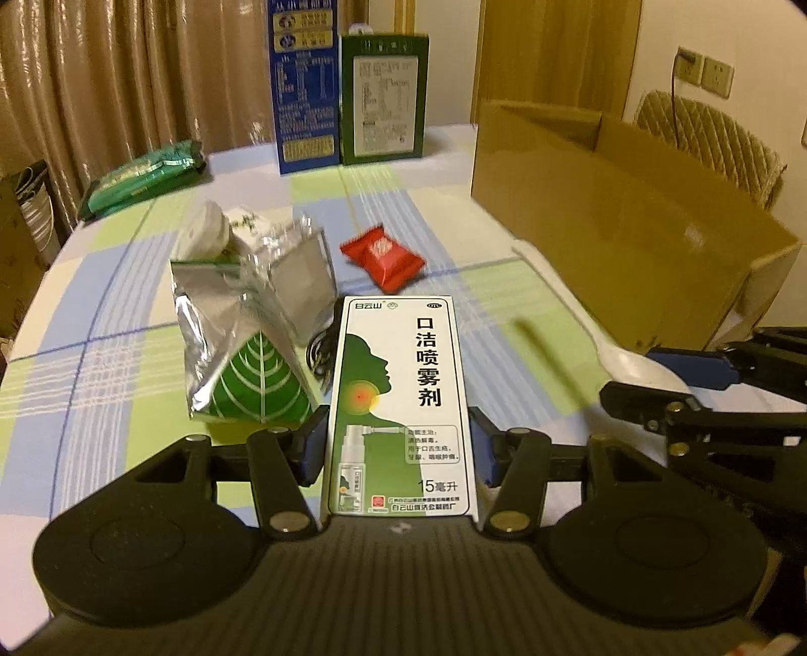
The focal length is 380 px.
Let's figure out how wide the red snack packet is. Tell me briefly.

About 3.5 cm.

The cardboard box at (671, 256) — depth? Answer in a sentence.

The depth is 20.0 cm.

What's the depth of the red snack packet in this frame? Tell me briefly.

Depth: 31.0 cm.

